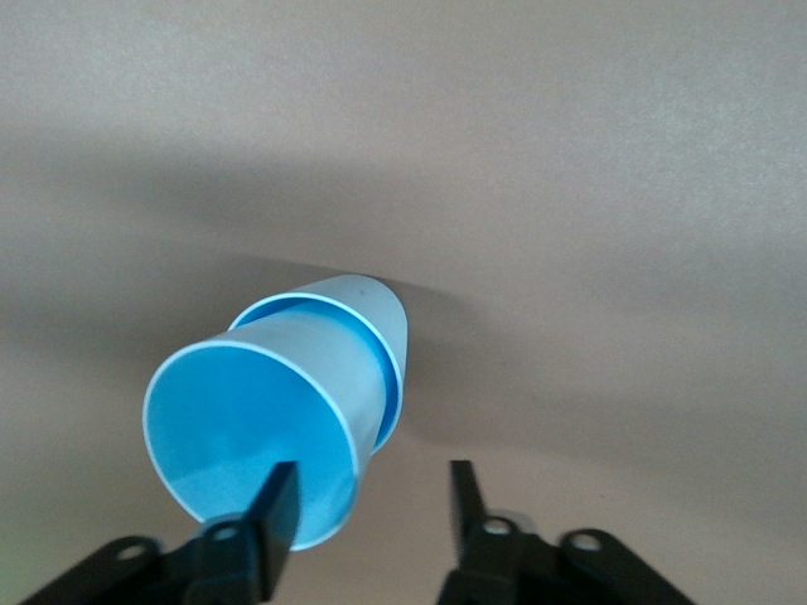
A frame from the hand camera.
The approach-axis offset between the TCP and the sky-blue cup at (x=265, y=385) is 42mm.
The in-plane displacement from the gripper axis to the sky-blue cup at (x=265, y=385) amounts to 47mm to the left and 22mm up.
